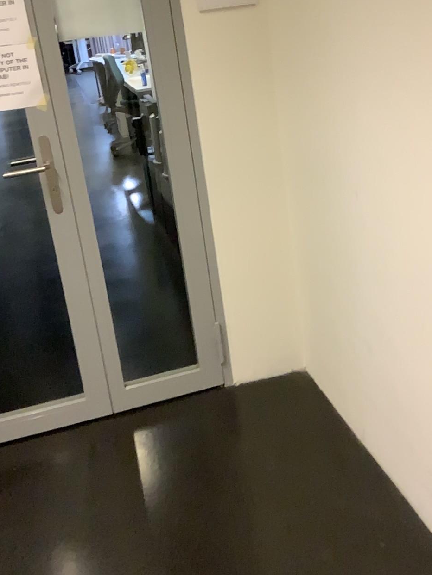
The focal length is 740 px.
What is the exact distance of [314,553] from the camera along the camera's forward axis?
2178 mm

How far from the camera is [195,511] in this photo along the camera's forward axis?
2419 mm

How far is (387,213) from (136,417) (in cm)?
145

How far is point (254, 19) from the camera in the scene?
259 cm

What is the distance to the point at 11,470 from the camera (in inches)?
109

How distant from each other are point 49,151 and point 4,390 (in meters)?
1.12

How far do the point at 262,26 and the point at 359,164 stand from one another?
0.82 metres

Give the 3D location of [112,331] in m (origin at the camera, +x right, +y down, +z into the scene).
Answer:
(-0.51, 0.21, 3.68)

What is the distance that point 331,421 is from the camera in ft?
9.04

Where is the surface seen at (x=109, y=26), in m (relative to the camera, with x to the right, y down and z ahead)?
(-0.38, -0.93, 2.56)

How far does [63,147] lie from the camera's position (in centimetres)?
264

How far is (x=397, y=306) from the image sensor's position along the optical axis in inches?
80.9

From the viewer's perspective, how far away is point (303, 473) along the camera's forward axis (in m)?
2.51

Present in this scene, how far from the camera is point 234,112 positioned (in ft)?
8.88

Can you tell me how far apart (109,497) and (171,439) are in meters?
0.35

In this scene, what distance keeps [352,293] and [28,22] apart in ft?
4.63

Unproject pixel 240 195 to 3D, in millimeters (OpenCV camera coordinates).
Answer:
(96, -353, 2830)

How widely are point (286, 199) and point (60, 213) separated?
33.8 inches
